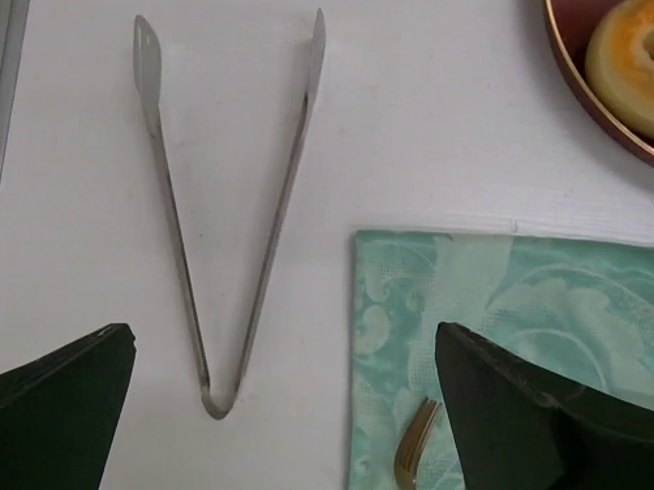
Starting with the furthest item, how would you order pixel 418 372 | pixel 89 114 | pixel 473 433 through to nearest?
pixel 89 114, pixel 418 372, pixel 473 433

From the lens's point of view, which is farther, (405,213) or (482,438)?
(405,213)

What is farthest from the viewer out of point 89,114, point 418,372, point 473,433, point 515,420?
point 89,114

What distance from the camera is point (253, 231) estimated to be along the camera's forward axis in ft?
1.150

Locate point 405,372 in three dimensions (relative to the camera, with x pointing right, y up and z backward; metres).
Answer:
(0.050, -0.081, -0.325)

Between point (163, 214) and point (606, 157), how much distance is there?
0.988ft

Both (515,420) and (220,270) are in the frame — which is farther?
(220,270)

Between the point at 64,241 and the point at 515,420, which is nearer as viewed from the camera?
the point at 515,420

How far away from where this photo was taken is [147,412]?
33.3cm

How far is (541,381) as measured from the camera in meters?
0.096

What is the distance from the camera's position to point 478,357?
11.4cm

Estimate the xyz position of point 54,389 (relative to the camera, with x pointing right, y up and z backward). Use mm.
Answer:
(-57, -30, -101)

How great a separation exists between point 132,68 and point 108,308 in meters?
0.178

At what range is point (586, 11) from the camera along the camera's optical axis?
35.9 cm

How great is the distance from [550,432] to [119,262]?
32.8 cm

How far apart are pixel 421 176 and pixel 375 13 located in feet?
0.406

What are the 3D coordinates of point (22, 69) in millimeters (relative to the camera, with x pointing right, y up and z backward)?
(-234, 135, -386)

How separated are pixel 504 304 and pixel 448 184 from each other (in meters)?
0.087

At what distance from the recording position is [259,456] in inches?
12.74

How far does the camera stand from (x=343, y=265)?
342 millimetres

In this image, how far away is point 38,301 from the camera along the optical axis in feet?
1.153

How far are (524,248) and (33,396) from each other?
0.977ft

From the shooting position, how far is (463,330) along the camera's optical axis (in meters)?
0.132
